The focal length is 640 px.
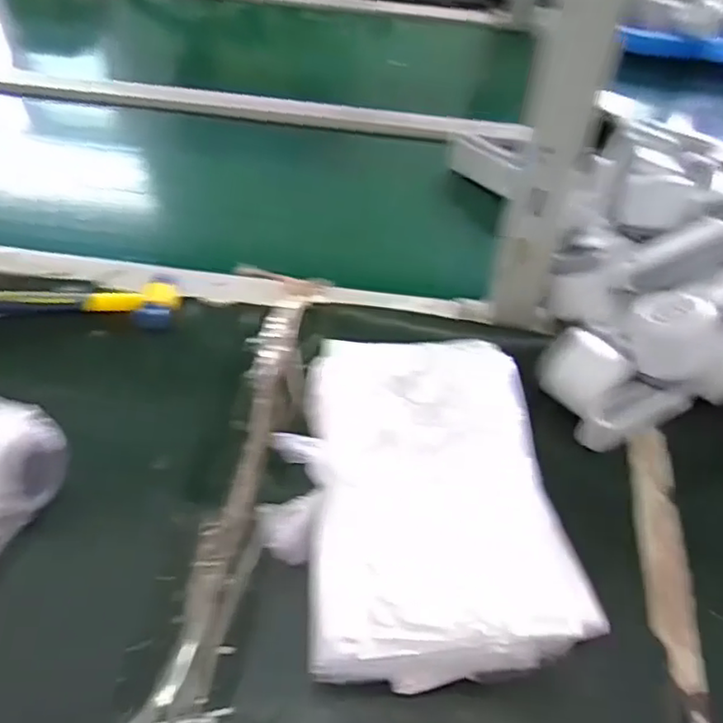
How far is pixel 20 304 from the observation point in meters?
0.592

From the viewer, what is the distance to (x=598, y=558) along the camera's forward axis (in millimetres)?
444

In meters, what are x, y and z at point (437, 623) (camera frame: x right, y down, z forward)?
(0.046, 0.155, 0.366)

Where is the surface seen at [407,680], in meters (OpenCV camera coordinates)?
(0.029, 0.195, 0.378)

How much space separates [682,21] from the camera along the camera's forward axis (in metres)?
0.956

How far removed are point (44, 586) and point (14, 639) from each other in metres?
0.041

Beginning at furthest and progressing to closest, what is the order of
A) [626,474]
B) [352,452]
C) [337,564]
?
[626,474] → [352,452] → [337,564]

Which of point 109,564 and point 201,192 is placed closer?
point 109,564

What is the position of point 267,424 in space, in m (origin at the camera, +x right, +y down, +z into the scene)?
(-0.072, 0.052, 0.511)

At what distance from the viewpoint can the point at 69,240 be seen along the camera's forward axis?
1.979 metres

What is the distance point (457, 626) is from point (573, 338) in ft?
0.835

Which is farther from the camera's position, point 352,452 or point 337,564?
point 352,452

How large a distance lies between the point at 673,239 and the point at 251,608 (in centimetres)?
46.2

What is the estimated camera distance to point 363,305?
2.037 feet

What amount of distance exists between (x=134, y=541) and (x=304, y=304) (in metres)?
0.255

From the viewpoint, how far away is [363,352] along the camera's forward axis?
0.487 metres

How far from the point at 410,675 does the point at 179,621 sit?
156mm

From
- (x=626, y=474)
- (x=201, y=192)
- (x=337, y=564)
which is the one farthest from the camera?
(x=201, y=192)

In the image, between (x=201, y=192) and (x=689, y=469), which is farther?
(x=201, y=192)

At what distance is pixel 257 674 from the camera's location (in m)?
0.393

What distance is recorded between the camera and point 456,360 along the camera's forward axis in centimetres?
48.7

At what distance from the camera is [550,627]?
1.214 ft

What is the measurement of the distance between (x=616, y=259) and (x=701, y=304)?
9.2 cm
